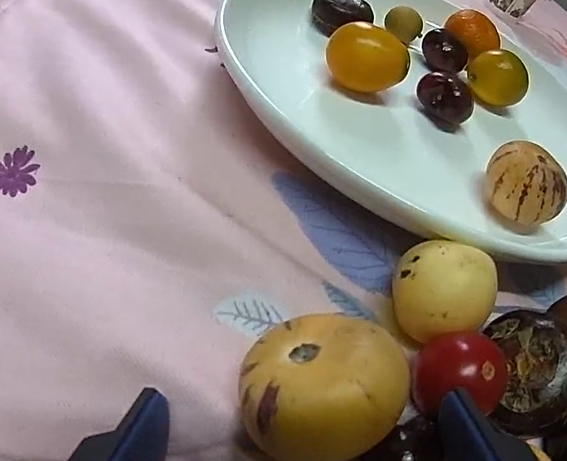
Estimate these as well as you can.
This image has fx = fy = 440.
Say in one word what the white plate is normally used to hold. Food
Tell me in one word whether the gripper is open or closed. Open
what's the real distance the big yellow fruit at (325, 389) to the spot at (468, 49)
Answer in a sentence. The distance separating the big yellow fruit at (325, 389) and the spot at (468, 49) is roughly 27.1 centimeters.
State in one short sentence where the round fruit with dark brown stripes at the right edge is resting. The striped fruit is on the white plate.
